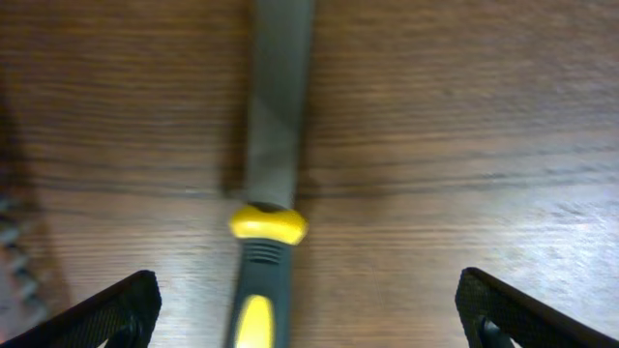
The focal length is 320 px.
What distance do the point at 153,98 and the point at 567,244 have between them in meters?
0.161

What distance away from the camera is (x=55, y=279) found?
135 millimetres

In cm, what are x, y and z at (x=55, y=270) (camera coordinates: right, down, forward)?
(-11.0, 4.1, 13.4)

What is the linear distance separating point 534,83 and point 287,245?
9.7 centimetres

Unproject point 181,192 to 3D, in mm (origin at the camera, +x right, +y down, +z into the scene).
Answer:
(-49, 7, 119)

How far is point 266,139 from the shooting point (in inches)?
4.15

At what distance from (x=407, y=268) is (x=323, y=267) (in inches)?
1.32

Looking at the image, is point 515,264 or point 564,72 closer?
point 564,72

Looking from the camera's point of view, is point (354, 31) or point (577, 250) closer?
point (354, 31)

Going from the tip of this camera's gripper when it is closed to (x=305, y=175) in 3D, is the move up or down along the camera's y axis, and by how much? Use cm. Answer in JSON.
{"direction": "up", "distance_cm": 3.4}

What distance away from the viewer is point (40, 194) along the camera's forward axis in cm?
12.2

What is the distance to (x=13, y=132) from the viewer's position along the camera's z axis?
11.4 centimetres

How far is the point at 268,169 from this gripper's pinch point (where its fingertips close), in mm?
41

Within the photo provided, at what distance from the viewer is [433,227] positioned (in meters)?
0.118

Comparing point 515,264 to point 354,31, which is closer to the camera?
point 354,31

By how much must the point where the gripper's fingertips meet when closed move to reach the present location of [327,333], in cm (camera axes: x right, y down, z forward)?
(0.8, 3.6, 4.2)

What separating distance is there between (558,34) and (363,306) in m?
0.118

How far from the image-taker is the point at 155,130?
11.1 cm

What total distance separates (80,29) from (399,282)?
5.75 inches

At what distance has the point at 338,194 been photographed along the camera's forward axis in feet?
0.380

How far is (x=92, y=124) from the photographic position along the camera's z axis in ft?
0.366

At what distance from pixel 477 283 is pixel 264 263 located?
0.217 ft

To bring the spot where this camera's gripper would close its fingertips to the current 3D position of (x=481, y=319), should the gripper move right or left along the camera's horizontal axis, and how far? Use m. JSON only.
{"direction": "right", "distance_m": 0.046}

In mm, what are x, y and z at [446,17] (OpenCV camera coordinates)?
(41, -48, 95)

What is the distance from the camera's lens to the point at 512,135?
0.106 meters
